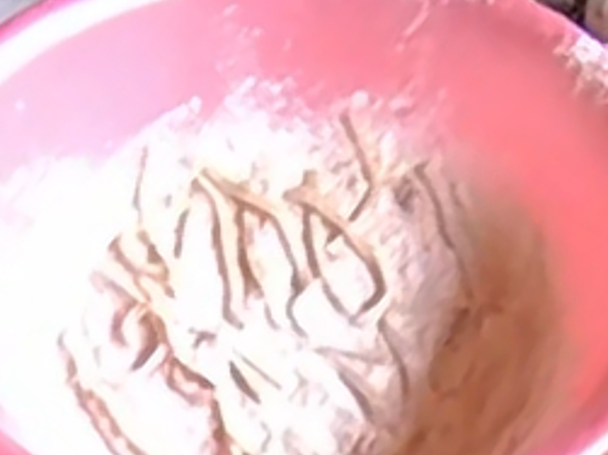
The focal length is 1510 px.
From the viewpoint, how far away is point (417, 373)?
2.742ft

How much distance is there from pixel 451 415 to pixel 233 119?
24.3 centimetres

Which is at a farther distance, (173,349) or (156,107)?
(156,107)

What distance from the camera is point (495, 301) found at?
874mm

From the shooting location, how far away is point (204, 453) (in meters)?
0.797

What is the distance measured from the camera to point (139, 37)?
3.001 feet

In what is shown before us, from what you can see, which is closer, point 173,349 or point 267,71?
point 173,349

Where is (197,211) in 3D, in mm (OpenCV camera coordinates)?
(-65, -10, 917)

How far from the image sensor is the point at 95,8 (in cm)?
90.1

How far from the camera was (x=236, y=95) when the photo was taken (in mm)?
942

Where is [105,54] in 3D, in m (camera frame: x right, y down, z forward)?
(-0.120, -0.105, 0.911)

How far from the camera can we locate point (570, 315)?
0.828 metres

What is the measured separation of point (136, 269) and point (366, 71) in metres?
0.188

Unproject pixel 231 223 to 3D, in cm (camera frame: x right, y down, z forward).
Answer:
(-4.4, -0.2, 90.9)

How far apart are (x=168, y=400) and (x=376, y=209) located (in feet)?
0.619

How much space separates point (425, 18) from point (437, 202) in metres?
0.112

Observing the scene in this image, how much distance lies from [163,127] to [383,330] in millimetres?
196

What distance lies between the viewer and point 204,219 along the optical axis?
0.911 m

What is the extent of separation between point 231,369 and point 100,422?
76mm

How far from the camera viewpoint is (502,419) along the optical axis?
80.5cm
